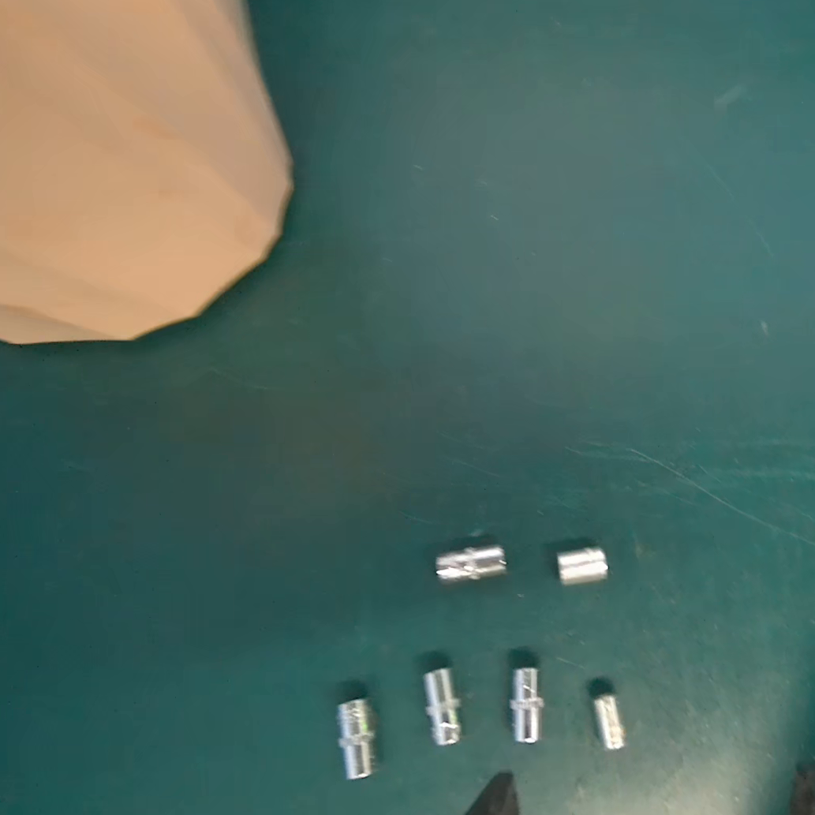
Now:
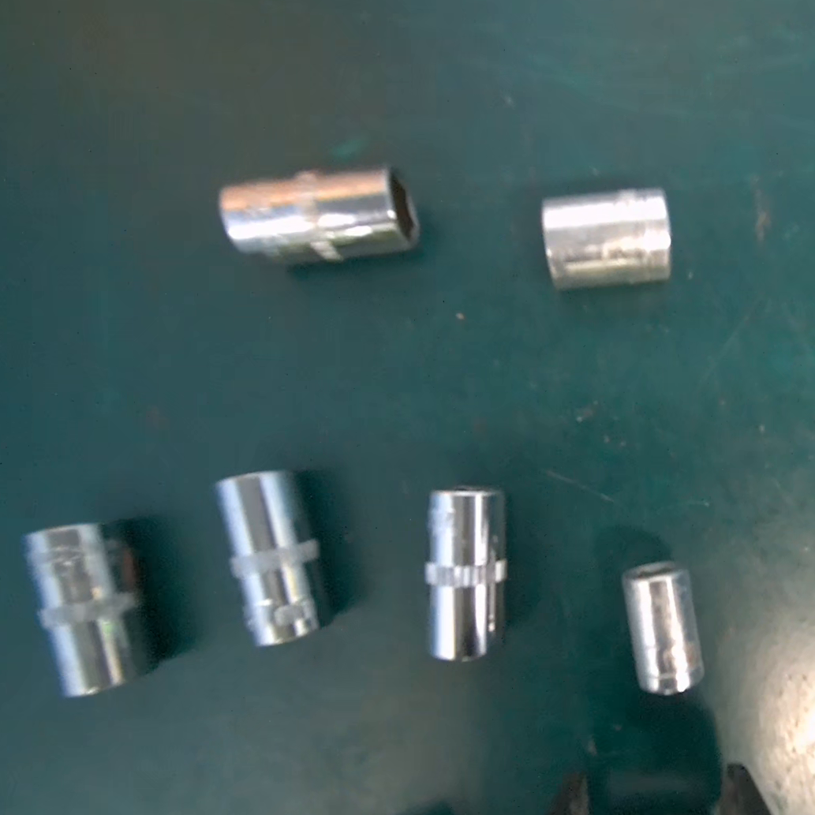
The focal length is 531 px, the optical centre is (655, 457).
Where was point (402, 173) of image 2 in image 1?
[502, 544]
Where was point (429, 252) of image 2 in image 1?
[510, 570]
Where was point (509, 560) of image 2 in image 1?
[543, 697]
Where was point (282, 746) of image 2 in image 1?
[432, 806]
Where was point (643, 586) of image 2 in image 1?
[600, 704]
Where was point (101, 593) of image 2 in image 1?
[362, 731]
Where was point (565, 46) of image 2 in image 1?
[563, 492]
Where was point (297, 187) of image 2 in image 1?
[466, 554]
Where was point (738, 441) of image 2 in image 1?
[635, 638]
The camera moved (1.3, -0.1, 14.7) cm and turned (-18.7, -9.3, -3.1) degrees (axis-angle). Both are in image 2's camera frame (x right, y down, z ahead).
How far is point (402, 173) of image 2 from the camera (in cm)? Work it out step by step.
In image 1: (502, 544)
Lens distortion: small, but non-square pixels can throw off triangulation
Estimated depth ~ 8.8 cm
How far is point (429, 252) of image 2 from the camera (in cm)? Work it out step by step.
In image 1: (510, 570)
Lens distortion: small, but non-square pixels can throw off triangulation
Estimated depth ~ 8.9 cm
